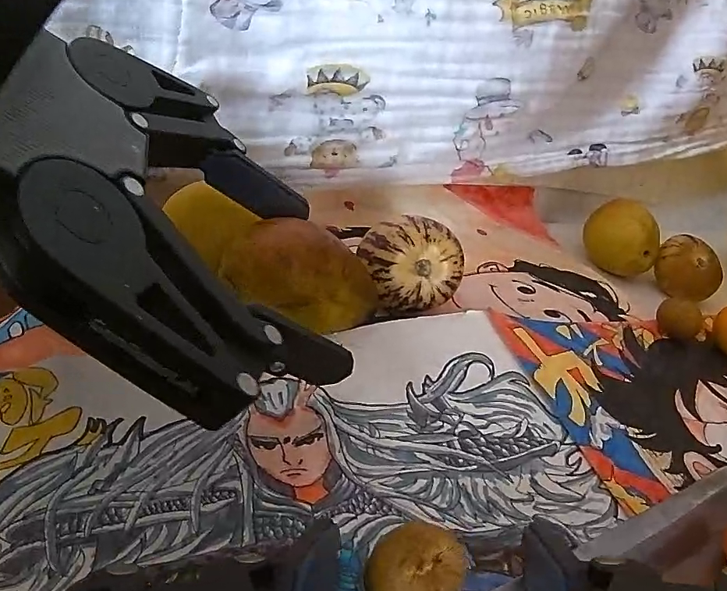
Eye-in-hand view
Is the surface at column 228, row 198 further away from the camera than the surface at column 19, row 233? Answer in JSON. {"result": true}
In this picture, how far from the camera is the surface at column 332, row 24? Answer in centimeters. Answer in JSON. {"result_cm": 29.0}
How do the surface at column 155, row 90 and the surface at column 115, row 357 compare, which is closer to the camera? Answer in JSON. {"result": "surface at column 115, row 357"}
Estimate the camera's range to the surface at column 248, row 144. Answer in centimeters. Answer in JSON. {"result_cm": 30.9}
